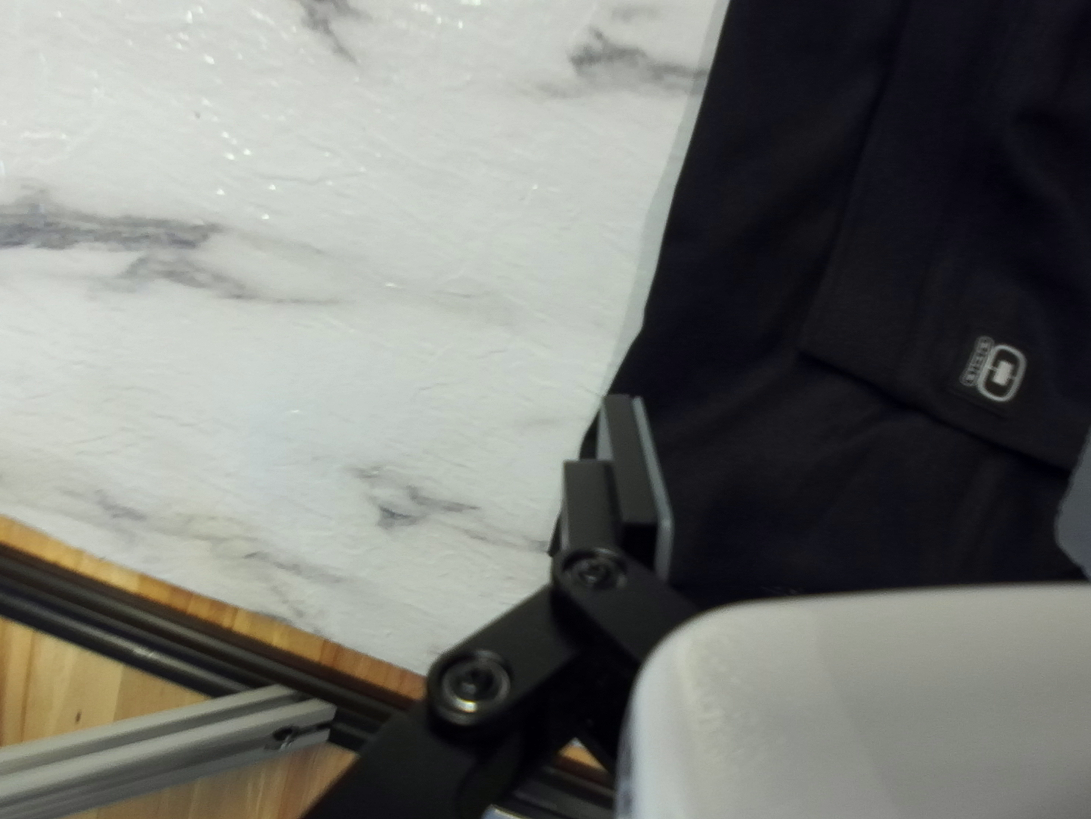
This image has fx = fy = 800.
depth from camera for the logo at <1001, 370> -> 9.1 inches
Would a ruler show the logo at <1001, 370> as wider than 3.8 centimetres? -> nope
